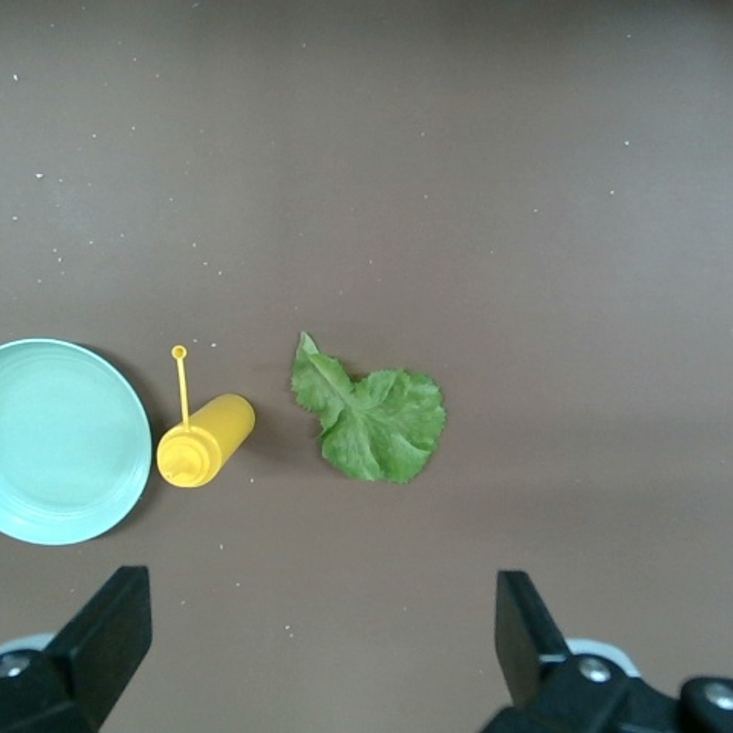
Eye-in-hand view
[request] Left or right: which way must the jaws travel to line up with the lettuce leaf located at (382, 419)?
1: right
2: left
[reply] 1
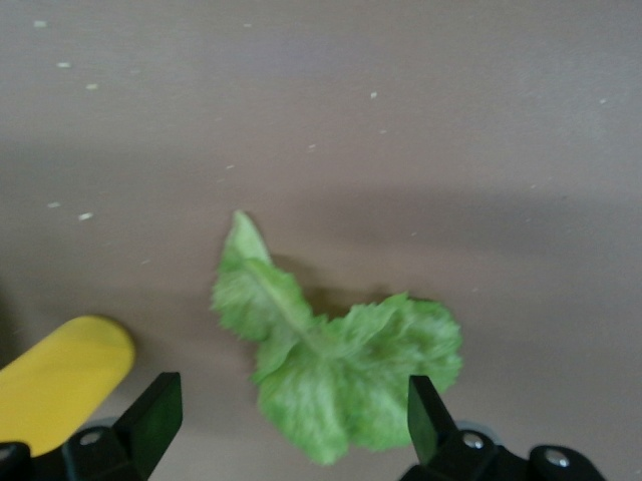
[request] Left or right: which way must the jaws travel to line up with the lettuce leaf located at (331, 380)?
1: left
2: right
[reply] 2
